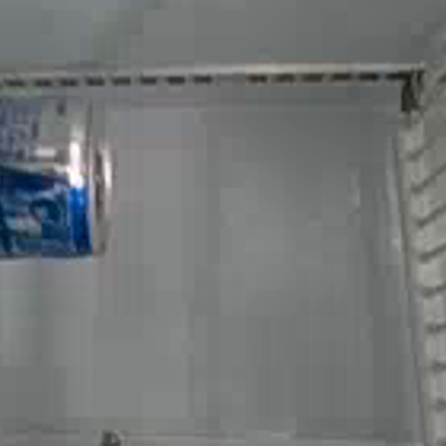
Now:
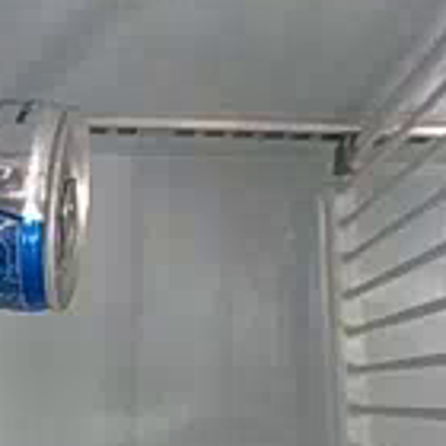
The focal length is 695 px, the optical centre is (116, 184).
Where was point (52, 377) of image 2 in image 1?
[139, 312]
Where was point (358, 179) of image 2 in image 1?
[427, 112]
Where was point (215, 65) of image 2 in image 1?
[289, 5]
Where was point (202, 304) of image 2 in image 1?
[278, 240]
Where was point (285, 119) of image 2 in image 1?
[353, 59]
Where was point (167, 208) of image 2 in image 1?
[240, 152]
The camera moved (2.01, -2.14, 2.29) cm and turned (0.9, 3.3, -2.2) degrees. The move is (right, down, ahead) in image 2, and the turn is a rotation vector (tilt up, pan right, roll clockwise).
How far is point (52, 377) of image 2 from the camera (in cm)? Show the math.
In image 1: (139, 312)
Lens distortion: small
Without the rotation = (139, 312) rotated by (-0.9, -3.3, 2.2) degrees = (94, 323)
Disparity in y = 323 − 377 = -54 px
Pixels from centre = 323 − 184 = 139 px
Depth = (focal length × move down − pixels from centre × move ahead) ÷ disparity = (695 × (-2.14) − 139 × 2.29) ÷ (-54) = (-1487.3 − 318.31) ÷ (-54) = -1805.61 ÷ (-54) = 33.4 cm
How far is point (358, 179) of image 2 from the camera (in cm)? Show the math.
In image 1: (427, 112)
Lens distortion: small
Without the rotation = (427, 112) rotated by (-0.9, -3.3, 2.2) degrees = (382, 136)
Disparity in y = 136 − 179 = -43 px
Pixels from centre = 136 − 184 = -48 px
Depth = (focal length × move down − pixels from centre × move ahead) ÷ disparity = (695 × (-2.14) − (-48) × 2.29) ÷ (-43) = (-1487.3 − (-109.92)) ÷ (-43) = -1377.38 ÷ (-43) = 32.0 cm
